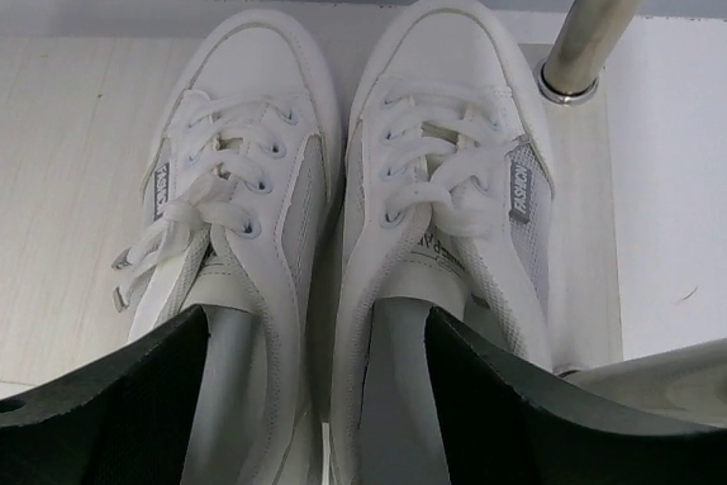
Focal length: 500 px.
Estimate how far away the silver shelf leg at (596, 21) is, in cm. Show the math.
Actual size: about 2.4 cm
Endpoints: (570, 7), (621, 36)
Apparent size = sqrt((621 - 570)^2 + (36 - 7)^2) = 59 px
Depth = focal length * actual size / apparent size = 500 * 2.4 / 59 = 20.3 cm
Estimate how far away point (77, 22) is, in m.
0.37
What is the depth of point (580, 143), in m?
0.24
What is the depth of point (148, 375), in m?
0.10
